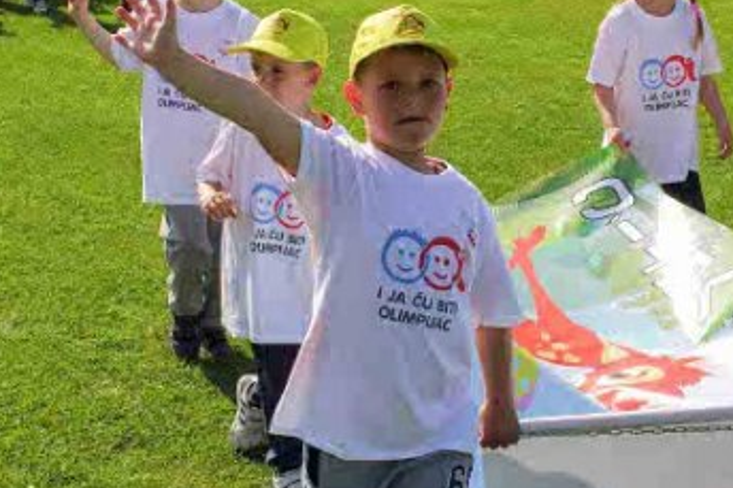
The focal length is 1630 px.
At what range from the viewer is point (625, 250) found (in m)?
6.02

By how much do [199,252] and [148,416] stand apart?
82 cm

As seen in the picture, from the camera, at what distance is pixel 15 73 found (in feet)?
43.5

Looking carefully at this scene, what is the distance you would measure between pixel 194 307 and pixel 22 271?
5.18ft

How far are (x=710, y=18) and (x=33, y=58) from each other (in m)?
6.52

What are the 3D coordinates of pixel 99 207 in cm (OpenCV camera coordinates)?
(-154, -21, 948)

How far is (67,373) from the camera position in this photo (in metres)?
6.94

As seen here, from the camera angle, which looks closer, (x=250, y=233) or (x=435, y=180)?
(x=435, y=180)

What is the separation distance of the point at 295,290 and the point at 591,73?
1.87m

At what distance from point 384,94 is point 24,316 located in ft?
13.3

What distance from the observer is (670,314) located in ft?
18.9

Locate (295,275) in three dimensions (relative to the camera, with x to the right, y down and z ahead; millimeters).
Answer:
(-237, 106, 5477)

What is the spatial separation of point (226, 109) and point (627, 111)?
331cm

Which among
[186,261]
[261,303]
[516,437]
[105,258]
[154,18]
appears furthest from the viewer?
[105,258]

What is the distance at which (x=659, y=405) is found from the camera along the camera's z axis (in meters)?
5.21

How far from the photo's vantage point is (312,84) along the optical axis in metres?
5.44

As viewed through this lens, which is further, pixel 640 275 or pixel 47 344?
pixel 47 344

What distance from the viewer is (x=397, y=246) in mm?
3953

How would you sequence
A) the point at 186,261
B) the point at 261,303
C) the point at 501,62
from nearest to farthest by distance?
1. the point at 261,303
2. the point at 186,261
3. the point at 501,62

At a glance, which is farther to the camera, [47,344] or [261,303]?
[47,344]

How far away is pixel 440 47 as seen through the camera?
391 cm

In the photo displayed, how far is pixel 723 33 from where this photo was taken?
15.1m

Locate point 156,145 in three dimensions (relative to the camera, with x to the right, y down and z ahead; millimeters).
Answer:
(-863, -405, 6762)
